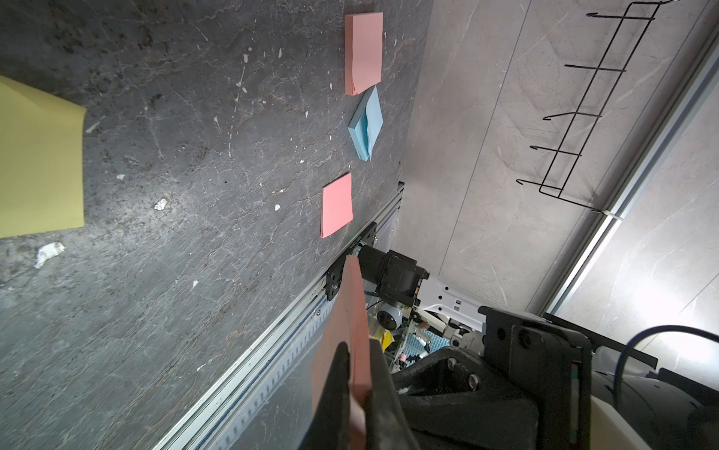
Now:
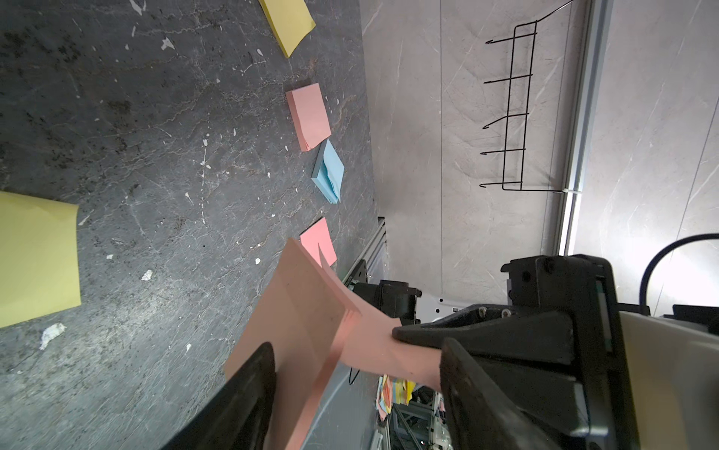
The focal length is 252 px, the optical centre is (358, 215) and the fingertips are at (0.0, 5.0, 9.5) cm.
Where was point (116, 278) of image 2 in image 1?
[126, 203]
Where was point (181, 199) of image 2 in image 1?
[209, 123]
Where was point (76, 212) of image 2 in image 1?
[84, 115]
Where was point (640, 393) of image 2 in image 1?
out of view
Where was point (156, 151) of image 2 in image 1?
[187, 56]
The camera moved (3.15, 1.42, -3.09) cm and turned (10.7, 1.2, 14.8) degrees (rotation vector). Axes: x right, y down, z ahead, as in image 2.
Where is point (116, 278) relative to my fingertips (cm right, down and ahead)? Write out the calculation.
Match in image 1: (126, 203)
Lens distortion: small, but non-square pixels can throw off triangulation
Estimated depth ≈ 16.7 cm
Right of the camera ≈ -16.1 cm
Down from the camera ≈ 4.0 cm
Offset = (right, down, depth) - fingertips = (-16.1, 4.0, 16.7) - (0.0, 5.0, 9.5) = (-16.1, -1.0, 7.2) cm
Is that point where the fingertips would close? no
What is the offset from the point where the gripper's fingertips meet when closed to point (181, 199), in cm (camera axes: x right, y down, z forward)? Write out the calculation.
Match in image 1: (209, 123)
Lens distortion: small
With the camera's turn undone = (209, 123) rotated by (-10.7, -1.2, -14.8) degrees = (195, 212)
Parallax in x = 195 - 181 = 14 px
Pixels from centre = 195 - 358 = -163 px
Depth = (focal length * move right - pixels from centre * move ahead) / parallax = (252 * 3.15 - (-163) * (-3.09)) / 14 = (793.8 - 503.67) / 14 = 290.13 / 14 = 20.7 cm
Right of the camera = (x - centre x) * depth / focal length = (181 - 358) * 20.7 / 252 = -14.5 cm
Down from the camera = (y - centre y) * depth / focal length = (199 - 215) * 20.7 / 252 = -1.3 cm
Offset = (right, down, depth) - fingertips = (-14.5, -1.3, 20.7) - (0.0, 5.0, 9.5) = (-14.5, -6.3, 11.2) cm
Is that point where the fingertips would close? no
